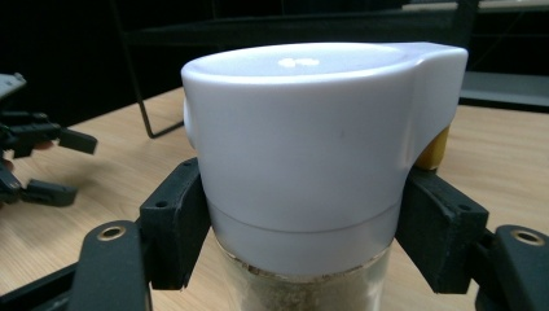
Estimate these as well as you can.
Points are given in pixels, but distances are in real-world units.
The vector from the point at column 88, row 84 to the point at column 313, row 195 has a length of 111 cm.
The vector from the point at column 242, row 174 to the point at column 326, row 118 has a length of 2 cm.
The picture puts the point at column 326, row 118 at a depth of 5 cm.
Of the point at column 13, row 22 and the point at column 242, row 174, the camera is farther from the point at column 13, row 22.
Seen from the camera, the point at column 313, row 195 lies at a depth of 6 cm.
The estimated depth of the point at column 440, row 263 from the camera is 7 cm.
